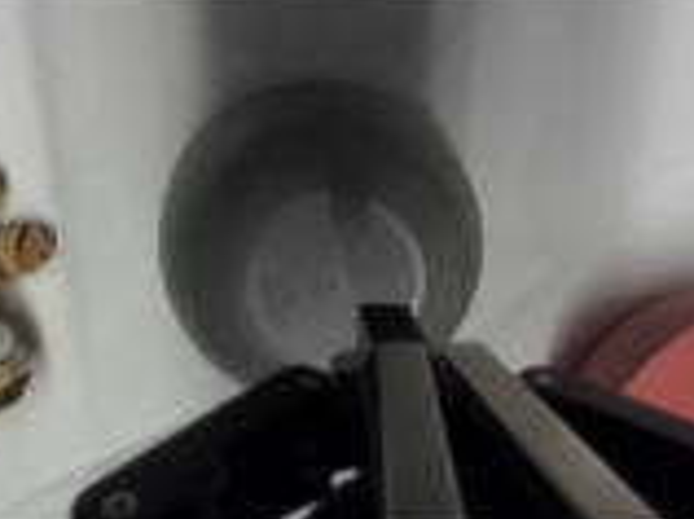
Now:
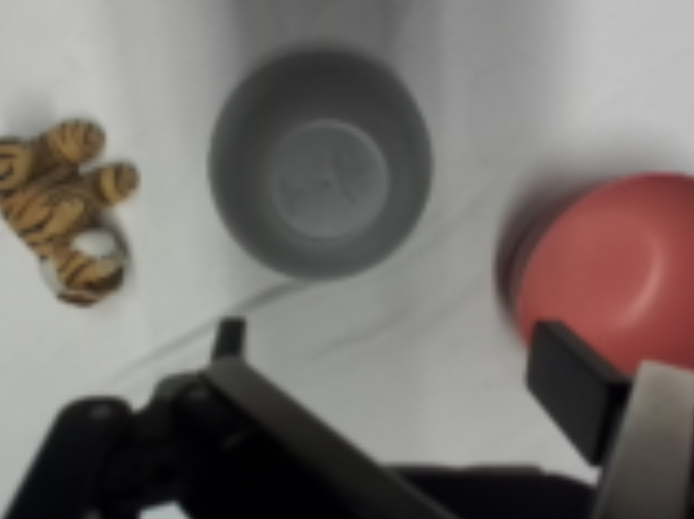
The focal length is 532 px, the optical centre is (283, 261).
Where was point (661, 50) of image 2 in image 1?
out of view
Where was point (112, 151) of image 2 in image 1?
[17, 203]
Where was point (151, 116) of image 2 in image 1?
[79, 157]
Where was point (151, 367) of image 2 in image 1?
[68, 494]
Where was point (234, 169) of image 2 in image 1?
[195, 252]
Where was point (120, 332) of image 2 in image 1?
[26, 448]
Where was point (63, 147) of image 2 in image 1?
out of view
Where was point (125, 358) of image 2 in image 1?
[31, 482]
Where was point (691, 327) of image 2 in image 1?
out of view
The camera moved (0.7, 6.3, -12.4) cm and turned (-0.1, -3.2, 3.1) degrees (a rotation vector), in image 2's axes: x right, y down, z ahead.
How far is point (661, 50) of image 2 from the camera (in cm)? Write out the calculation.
Match in image 1: out of view, so can't triangulate
Depth ~ 40.2 cm
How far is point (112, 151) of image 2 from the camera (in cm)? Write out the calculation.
Match in image 1: (17, 203)
Lens distortion: small
Corrected for the turn = (17, 203) rotated by (0.1, 3.2, -3.1) degrees = (50, 217)
Parallax in y = 217 - 151 = 66 px
Pixels from centre = 217 - 261 = -44 px
Depth = (focal length * move down - pixels from centre * move ahead) / parallax = (532 * 6.3 - (-44) * (-12.4)) / 66 = (3351.6 - 545.6) / 66 = 2806 / 66 = 42.5 cm
